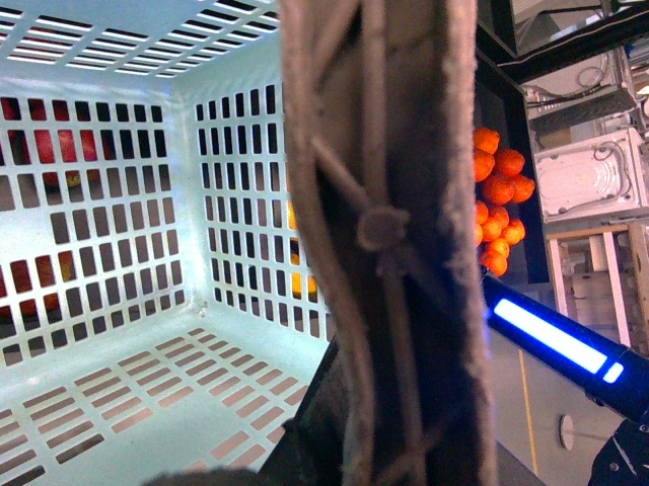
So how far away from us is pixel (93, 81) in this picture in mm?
276 millimeters
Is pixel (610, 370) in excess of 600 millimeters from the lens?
No
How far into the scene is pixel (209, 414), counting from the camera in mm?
262 millimeters
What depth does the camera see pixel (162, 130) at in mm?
321 millimeters
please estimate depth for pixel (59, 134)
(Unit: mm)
270 millimeters
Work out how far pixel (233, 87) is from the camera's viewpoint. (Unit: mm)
288 millimeters
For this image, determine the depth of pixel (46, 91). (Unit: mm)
260 millimeters
